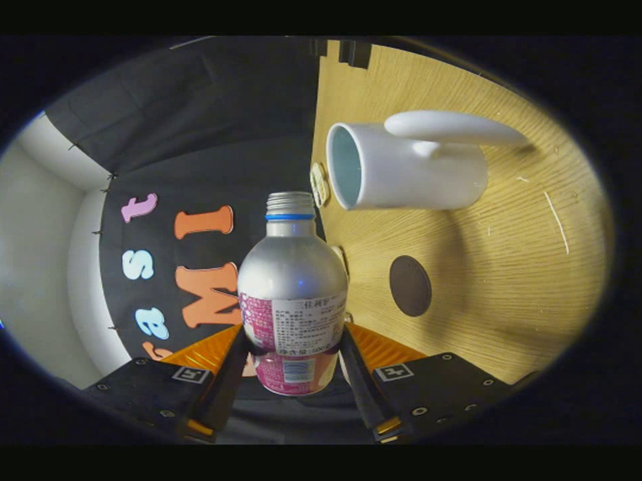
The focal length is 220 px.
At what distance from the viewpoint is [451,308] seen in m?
0.14

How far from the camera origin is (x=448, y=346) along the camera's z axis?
0.467 feet

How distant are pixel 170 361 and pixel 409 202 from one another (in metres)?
0.15

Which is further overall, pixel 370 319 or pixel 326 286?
pixel 370 319

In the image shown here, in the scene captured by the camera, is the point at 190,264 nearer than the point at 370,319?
No

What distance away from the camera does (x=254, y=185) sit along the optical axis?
877mm

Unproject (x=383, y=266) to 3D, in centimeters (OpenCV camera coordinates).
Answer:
(8.2, 3.7, 27.4)

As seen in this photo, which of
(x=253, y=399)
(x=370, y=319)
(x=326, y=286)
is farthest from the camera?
(x=253, y=399)

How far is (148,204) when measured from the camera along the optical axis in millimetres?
823

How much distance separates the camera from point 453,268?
0.466 feet

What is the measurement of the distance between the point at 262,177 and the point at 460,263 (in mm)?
889

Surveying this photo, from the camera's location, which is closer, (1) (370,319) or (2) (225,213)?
(1) (370,319)

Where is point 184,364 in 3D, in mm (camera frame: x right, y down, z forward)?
(-61, 67, 71)

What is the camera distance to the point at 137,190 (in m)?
0.81

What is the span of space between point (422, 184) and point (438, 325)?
143 millimetres

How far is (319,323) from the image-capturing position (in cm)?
10.3

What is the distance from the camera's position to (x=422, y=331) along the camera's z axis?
7.39 inches

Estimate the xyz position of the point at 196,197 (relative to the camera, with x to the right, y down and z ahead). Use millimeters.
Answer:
(-552, -233, 860)

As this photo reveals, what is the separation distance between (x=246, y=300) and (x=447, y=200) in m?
0.13

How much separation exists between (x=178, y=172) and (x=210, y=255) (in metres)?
0.50

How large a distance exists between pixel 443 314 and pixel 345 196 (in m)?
0.14

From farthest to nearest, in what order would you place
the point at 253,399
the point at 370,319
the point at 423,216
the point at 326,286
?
the point at 253,399
the point at 370,319
the point at 423,216
the point at 326,286

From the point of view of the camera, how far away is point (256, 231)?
2.882ft
